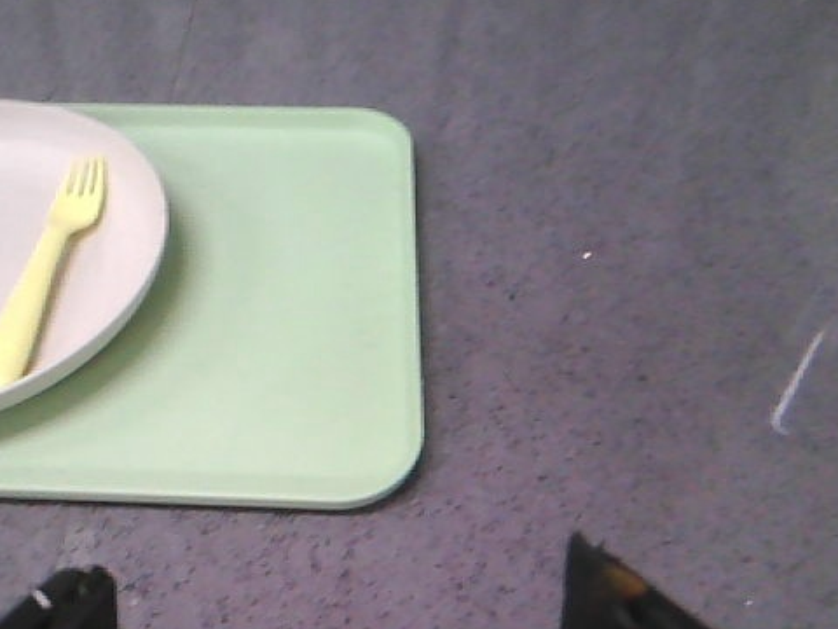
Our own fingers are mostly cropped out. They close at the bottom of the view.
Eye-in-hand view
What distance is the green tray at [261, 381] from the robot's fingertips?
about 257 millimetres

Can you tell me the distance from the gripper's fingers to the fork?
about 294 millimetres

